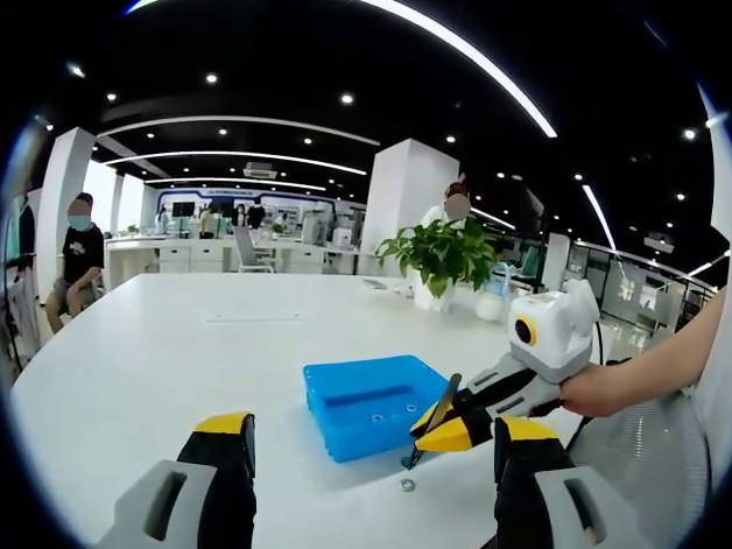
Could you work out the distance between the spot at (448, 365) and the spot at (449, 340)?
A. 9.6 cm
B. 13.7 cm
B. 13.7 cm
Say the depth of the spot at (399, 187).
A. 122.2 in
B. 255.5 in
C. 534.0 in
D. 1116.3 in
A. 122.2 in
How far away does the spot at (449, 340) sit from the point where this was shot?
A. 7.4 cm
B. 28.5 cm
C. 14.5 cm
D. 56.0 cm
D. 56.0 cm
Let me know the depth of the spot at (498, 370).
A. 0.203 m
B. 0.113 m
A. 0.203 m
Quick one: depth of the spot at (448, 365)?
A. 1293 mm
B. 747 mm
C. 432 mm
C. 432 mm
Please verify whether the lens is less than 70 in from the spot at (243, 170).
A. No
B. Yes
A. No
